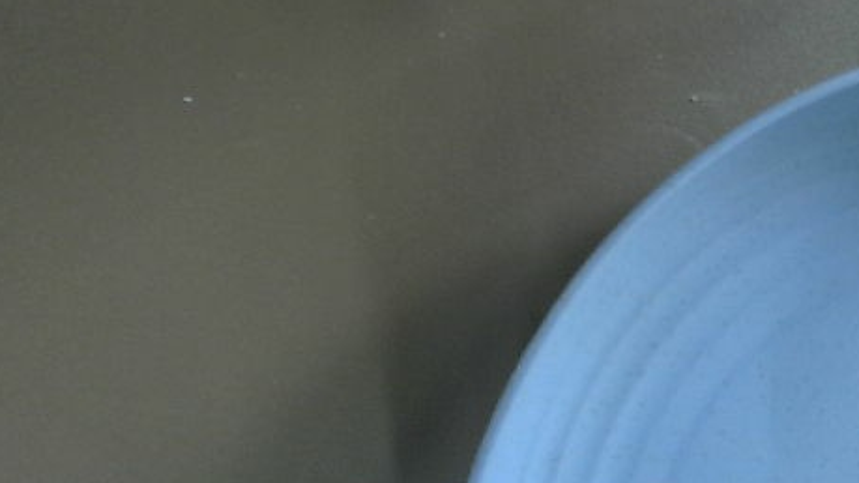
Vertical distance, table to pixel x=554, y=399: 2 centimetres
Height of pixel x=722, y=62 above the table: 0 centimetres
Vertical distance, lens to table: 18 centimetres
